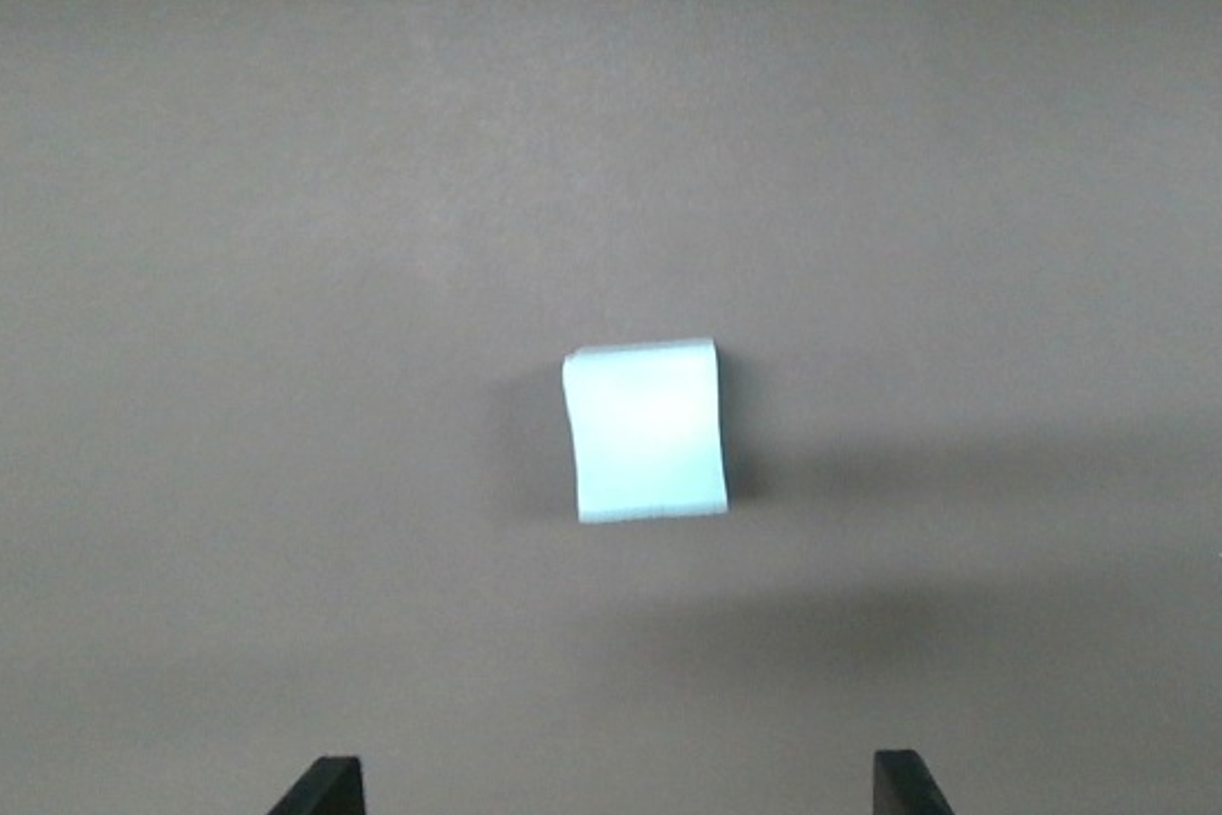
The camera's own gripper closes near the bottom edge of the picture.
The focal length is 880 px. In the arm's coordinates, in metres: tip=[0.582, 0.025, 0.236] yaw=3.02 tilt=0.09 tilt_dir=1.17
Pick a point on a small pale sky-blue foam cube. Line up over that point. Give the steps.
Small pale sky-blue foam cube: at (642, 404)
Spot straight below the gripper: (667, 530)
Gap right in the picture ≈ -0.007 m
Gap up in the picture ≈ 0.062 m
Picture right, in the arm's axes = (cos(yaw), sin(yaw)) = (cos(3.02), sin(3.02)) = (-0.993, 0.121)
Picture up, in the arm's axes = (-sin(yaw), cos(yaw)) = (-0.121, -0.993)
Move = gap right × picture right + gap up × picture up = -0.007 × (-0.993, 0.121) + 0.062 × (-0.121, -0.993) = (-0.001, -0.062) m
Goal = tip + move = (0.582, 0.025) + (-0.001, -0.062) = (0.581, -0.037) m
Distance to move = √((-0.001)² + (-0.062)²) = 0.062 m
Lined up already (within 0.02 m)? 0.062 ≥ 0.02, so no
